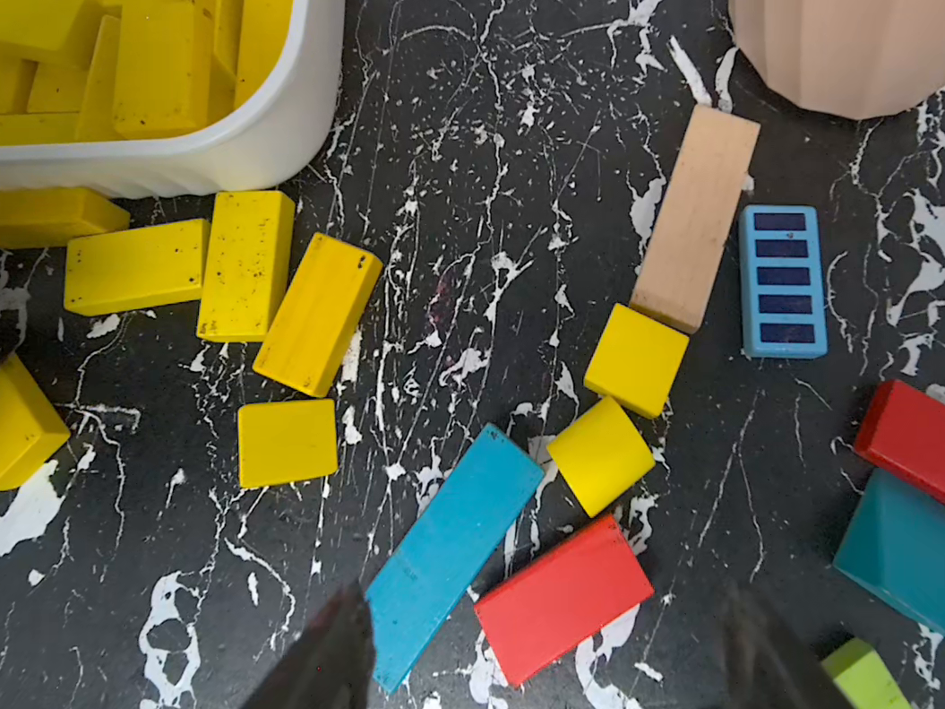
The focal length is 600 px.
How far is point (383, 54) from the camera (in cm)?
29.6
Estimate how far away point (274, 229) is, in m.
0.260
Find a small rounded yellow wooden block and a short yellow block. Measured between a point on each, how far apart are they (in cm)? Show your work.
Small rounded yellow wooden block: pixel (601, 453), depth: about 21.7 cm
Short yellow block: pixel (338, 273), depth: about 25.3 cm
Offset across the image: about 12.3 cm
Depth offset = 25.3 - 21.7 = 3.6 cm
Distance = sqrt(offset across the image^2 + depth offset^2) = sqrt(12.3^2 + 3.6^2) = 12.8 cm
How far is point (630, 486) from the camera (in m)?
0.222
